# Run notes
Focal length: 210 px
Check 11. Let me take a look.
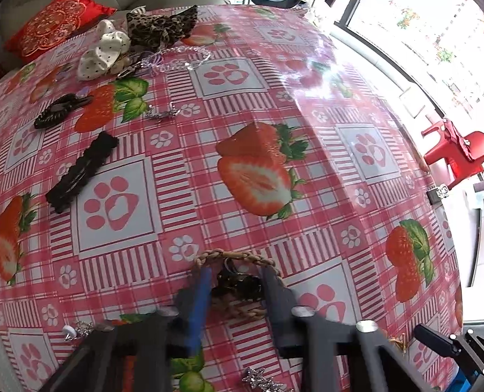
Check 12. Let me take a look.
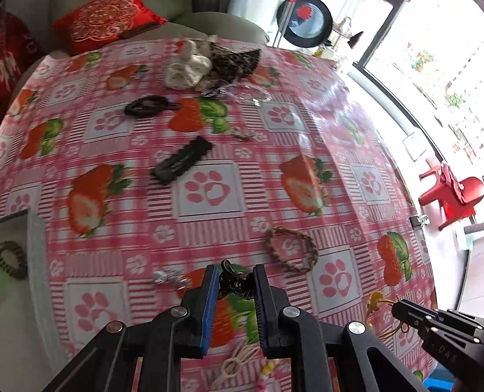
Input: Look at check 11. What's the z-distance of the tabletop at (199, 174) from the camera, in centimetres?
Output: Maybe 15.8 centimetres.
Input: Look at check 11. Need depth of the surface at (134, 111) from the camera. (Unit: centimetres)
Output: The surface at (134, 111) sits about 17.5 centimetres away.
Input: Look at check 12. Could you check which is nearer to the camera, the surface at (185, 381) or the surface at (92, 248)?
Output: The surface at (185, 381).
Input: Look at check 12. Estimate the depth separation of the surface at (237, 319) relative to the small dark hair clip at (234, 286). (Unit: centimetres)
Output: 4.3 centimetres more distance.
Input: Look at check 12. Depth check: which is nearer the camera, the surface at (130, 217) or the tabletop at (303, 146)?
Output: Going with the surface at (130, 217).
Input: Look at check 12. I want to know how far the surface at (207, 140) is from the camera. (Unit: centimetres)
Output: Roughly 25.8 centimetres from the viewpoint.
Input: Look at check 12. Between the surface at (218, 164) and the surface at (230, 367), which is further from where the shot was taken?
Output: The surface at (218, 164) is further.
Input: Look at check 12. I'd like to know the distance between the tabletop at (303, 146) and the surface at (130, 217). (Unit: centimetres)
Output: Just about 23.9 centimetres.
